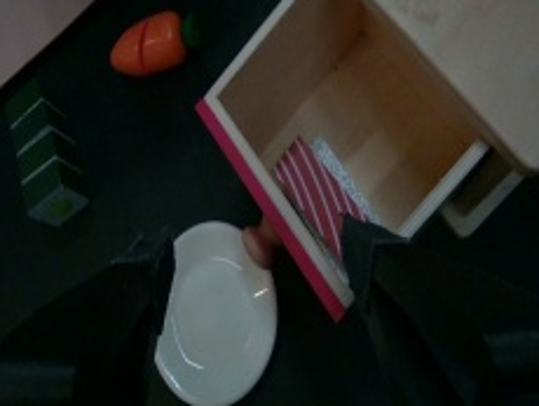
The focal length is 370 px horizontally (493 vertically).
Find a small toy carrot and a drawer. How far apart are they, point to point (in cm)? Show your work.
Small toy carrot: pixel (160, 41), depth ~ 30.9 cm
Drawer: pixel (324, 64), depth ~ 26.6 cm
Offset in the image plane ~ 13.1 cm
Depth offset = 30.9 - 26.6 = 4.3 cm
Total distance = sqrt(offset in the image plane**2 + depth offset**2) = sqrt(13.1**2 + 4.3**2) = 13.8 cm
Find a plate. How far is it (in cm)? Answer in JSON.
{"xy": [216, 339], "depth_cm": 26.6}
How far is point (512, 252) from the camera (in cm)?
23.2
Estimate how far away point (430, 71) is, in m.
0.164
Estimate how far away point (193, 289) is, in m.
0.279
